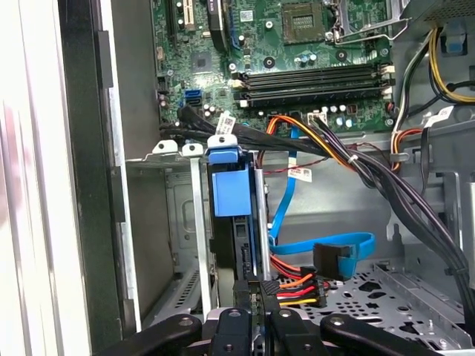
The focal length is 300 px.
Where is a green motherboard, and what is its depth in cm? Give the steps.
Pixel: (274, 37)
Edges: (156, 66), (379, 66)
Size in the image = 379 - 156 = 223 px
True size ~ 23.1 cm
Distance = focal length * true size / size in the image = 300 * 23.1 / 223 = 31.1 cm
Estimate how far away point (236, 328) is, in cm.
9.9
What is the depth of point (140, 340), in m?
0.095
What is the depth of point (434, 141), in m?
0.238
